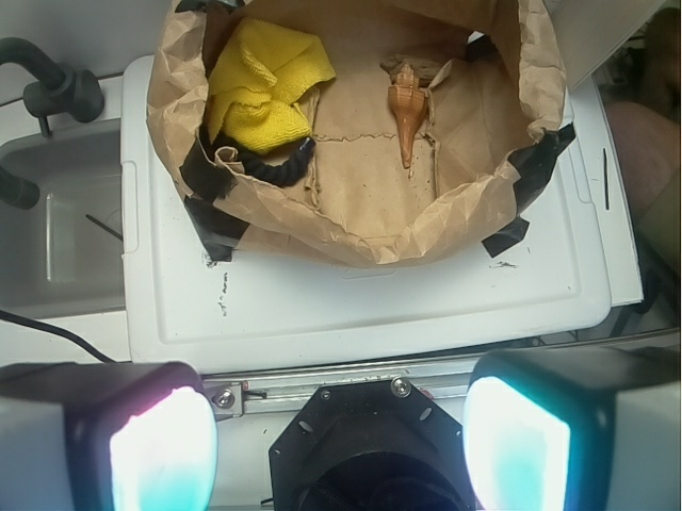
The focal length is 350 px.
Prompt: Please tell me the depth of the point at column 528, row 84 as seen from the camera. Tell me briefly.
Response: Roughly 7.7 in.

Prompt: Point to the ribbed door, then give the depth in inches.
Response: This image doesn't seem to have a ribbed door in it.

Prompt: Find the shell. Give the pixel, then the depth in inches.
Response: column 408, row 105, 11.3 in

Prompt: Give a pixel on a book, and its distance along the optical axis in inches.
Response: I can't answer that: there isn't a book in the photo.

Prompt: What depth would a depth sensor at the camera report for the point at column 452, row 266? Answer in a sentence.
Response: It's roughly 11.7 in from the lens.

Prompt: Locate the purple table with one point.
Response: I don't see any purple table in this image.

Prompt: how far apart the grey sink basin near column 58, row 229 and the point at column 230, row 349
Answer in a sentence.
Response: I get 11.1 in.

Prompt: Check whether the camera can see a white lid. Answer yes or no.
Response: Yes.

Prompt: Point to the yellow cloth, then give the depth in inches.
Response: column 262, row 79, 10.3 in

